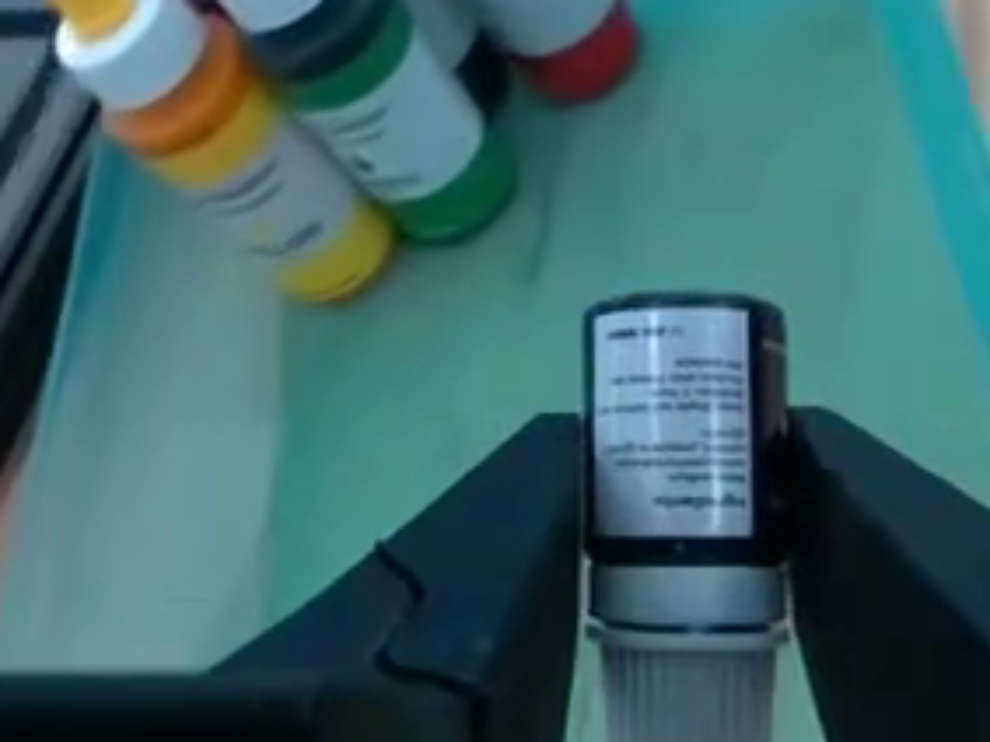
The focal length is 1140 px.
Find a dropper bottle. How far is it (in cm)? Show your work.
Location: (152, 54)
Edges: (137, 156), (241, 52)
Size in pixels = √((241 − 137)² + (156 − 52)²) = 147 px
True size ≈ 3.2 cm
Depth = focal length × true size / size in pixels = 1140 × 3.2 / 147 = 24.8 cm
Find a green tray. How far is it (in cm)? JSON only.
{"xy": [264, 421], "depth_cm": 28.5}
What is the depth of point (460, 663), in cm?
6.1
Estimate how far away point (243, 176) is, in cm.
25.3
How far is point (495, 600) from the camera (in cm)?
6.9
